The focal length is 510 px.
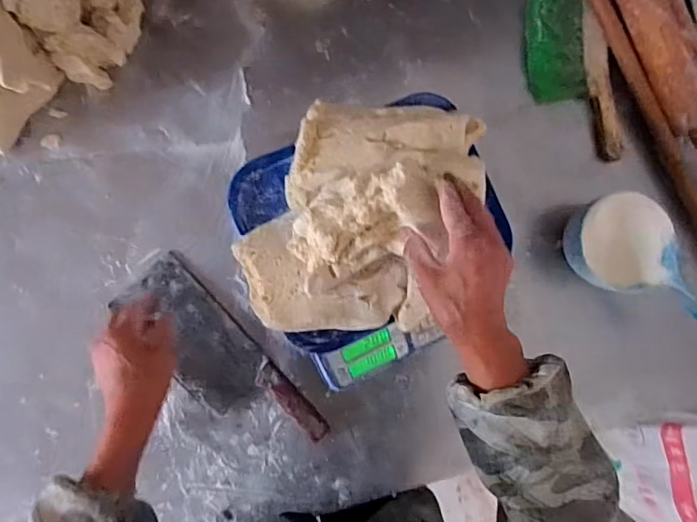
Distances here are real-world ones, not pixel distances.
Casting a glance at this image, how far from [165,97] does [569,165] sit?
571 millimetres

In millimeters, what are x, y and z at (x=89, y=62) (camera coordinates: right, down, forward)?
(-311, -239, 595)

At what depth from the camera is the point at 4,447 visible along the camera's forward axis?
0.615 metres

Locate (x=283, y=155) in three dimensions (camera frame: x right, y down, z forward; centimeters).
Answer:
(-7.5, -12.2, 57.7)

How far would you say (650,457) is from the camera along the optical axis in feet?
3.252

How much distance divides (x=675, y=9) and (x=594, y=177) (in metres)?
0.232

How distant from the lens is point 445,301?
0.437m

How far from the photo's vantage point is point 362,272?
53.8 centimetres

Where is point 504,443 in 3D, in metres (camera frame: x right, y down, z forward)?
(0.126, 0.147, 0.418)

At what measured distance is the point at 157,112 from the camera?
65.8 cm

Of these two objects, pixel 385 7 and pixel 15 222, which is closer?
pixel 15 222

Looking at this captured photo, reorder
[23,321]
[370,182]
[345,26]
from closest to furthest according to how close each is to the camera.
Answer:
[370,182] → [23,321] → [345,26]

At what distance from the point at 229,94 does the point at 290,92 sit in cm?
8.1

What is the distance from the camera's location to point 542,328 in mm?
731

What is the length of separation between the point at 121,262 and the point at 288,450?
0.327 meters

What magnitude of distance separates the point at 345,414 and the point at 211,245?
0.284 metres

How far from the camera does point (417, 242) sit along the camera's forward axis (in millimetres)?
466

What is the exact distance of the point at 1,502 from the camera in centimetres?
61.2

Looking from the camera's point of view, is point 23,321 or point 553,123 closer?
point 23,321

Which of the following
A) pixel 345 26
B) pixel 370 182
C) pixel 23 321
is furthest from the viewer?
pixel 345 26

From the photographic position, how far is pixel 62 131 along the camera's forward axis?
2.094 ft

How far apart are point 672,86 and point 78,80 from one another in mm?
773

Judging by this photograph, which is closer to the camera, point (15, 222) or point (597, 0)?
point (15, 222)
